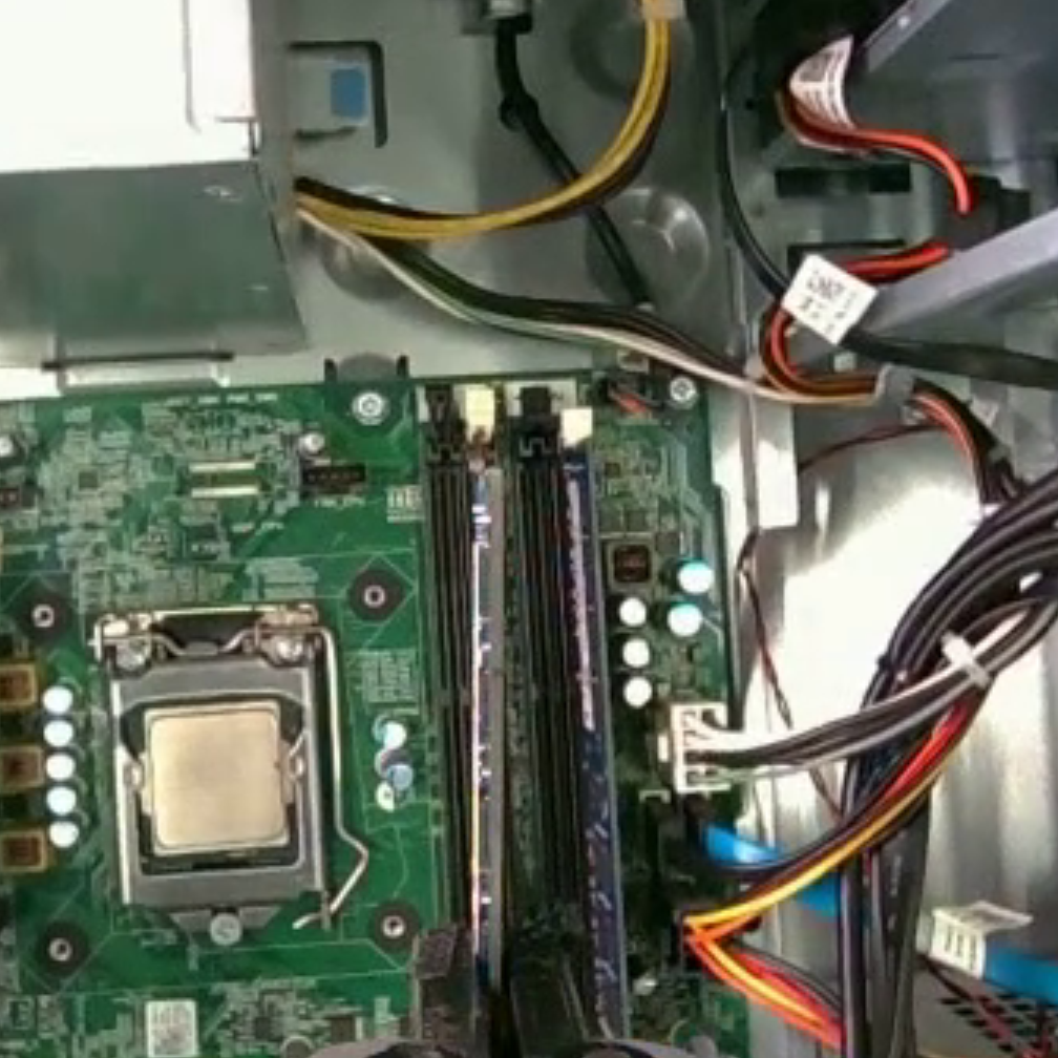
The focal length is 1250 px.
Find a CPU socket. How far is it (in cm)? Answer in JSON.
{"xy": [218, 694], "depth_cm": 27.9}
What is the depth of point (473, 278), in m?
0.301
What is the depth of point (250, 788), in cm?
27.7
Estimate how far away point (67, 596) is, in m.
0.283
